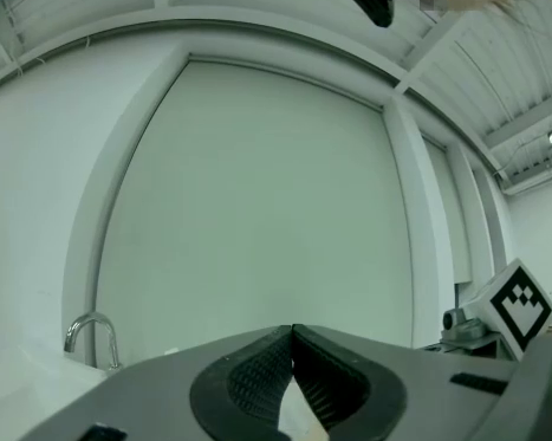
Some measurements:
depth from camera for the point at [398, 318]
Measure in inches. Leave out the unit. 27.7
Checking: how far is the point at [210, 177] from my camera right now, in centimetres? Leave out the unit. 72.0
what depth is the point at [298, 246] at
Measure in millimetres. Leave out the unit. 705
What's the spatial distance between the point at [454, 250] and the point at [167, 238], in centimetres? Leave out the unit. 183.7
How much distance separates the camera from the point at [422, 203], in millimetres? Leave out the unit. 847
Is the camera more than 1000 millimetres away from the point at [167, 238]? No
